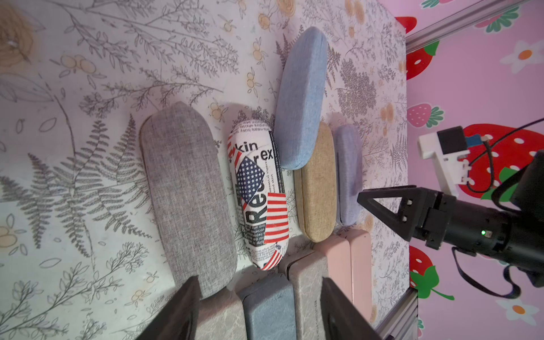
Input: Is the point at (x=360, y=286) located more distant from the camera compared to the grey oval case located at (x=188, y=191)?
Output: yes
